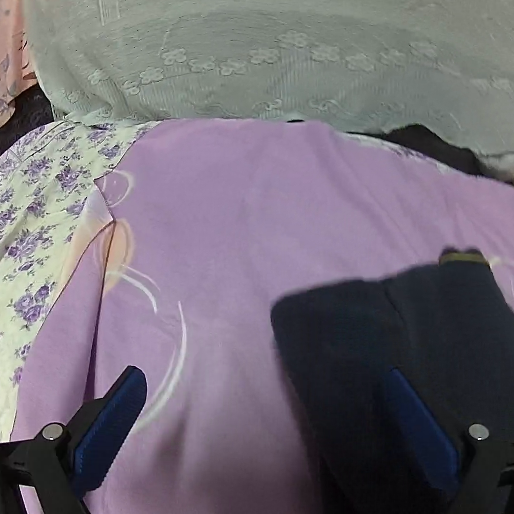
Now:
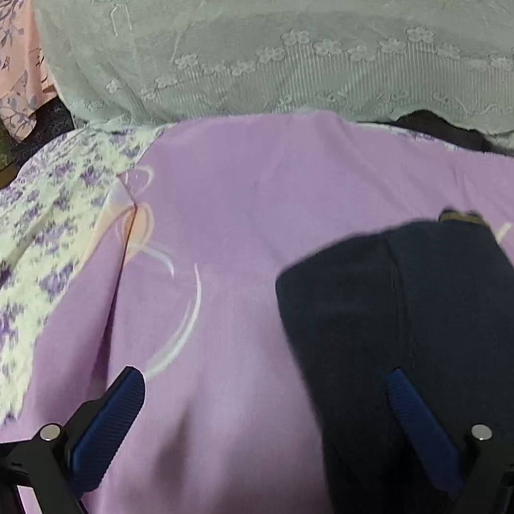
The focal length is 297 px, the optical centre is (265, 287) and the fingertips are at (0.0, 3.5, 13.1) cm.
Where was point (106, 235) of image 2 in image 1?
[83, 257]
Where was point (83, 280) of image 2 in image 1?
[61, 309]
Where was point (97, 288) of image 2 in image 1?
[76, 321]
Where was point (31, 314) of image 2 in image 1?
[7, 343]
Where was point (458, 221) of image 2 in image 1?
[459, 261]
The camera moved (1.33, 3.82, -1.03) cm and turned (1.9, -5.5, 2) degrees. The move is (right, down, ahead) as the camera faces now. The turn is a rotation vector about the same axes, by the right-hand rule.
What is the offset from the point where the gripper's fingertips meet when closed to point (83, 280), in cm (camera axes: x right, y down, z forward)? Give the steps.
Match in image 1: (61, 309)
Lens distortion: too large to triangulate
Depth ≈ 22.1 cm
Right of the camera ≈ -15.6 cm
Down from the camera ≈ -0.6 cm
From the fingertips = (right, down, depth) − fingertips = (-15.6, -0.6, 22.1) − (0.0, 3.5, 13.1) = (-15.6, -4.1, 9.0) cm
Between the fingers? no
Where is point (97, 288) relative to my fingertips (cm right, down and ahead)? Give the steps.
Match in image 1: (76, 321)
Lens distortion: too large to triangulate
Depth ≈ 21.4 cm
Right of the camera ≈ -13.6 cm
Down from the camera ≈ 0.1 cm
From the fingertips = (right, down, depth) − fingertips = (-13.6, 0.1, 21.4) − (0.0, 3.5, 13.1) = (-13.6, -3.4, 8.3) cm
Between the fingers? no
